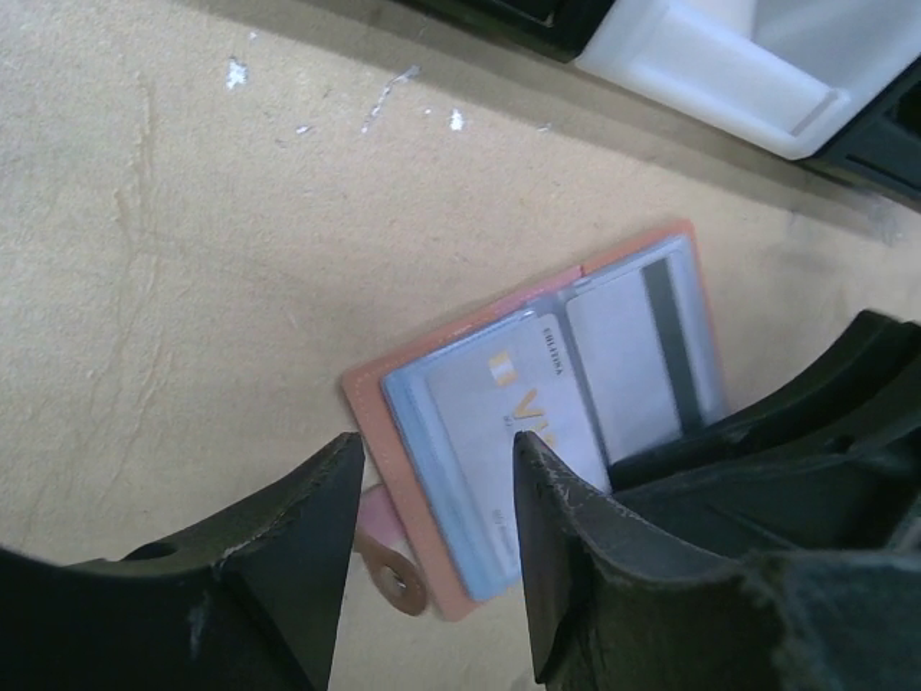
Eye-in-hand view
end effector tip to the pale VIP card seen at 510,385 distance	6.1 cm
